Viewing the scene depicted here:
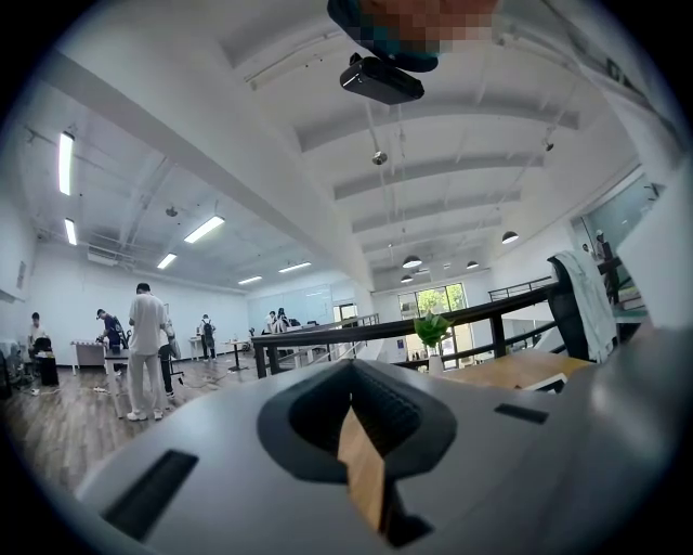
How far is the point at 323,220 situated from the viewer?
264.3cm

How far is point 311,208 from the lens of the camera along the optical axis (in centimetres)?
223.1

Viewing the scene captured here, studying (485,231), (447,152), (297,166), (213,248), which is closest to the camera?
(297,166)

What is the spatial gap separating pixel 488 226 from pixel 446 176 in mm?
3250

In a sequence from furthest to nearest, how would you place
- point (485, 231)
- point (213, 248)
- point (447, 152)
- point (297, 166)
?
point (485, 231)
point (213, 248)
point (447, 152)
point (297, 166)

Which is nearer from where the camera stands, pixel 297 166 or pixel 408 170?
pixel 297 166

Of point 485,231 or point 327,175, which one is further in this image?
point 485,231

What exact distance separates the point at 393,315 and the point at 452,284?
2.618m

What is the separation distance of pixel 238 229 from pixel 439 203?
5.454 meters

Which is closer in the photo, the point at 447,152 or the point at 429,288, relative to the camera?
the point at 447,152

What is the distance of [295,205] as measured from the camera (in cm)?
178.7

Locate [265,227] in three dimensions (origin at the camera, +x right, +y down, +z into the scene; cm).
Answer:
(-203.9, -126.7, 381.1)

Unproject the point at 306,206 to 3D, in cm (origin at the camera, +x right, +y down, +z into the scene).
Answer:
(-53.8, -96.3, 209.9)

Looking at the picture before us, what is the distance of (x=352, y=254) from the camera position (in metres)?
4.399

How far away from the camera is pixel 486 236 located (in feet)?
18.082

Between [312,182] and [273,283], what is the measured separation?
4.827m

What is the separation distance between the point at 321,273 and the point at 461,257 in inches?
224.27

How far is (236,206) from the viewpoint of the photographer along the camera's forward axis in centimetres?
289.0

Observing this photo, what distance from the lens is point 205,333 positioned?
4.390 metres

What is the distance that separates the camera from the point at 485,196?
147.35 inches

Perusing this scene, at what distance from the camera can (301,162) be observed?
6.952ft

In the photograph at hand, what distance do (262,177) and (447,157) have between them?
11.395 feet

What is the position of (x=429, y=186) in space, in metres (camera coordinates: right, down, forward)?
(2.010, -2.190, 3.443)
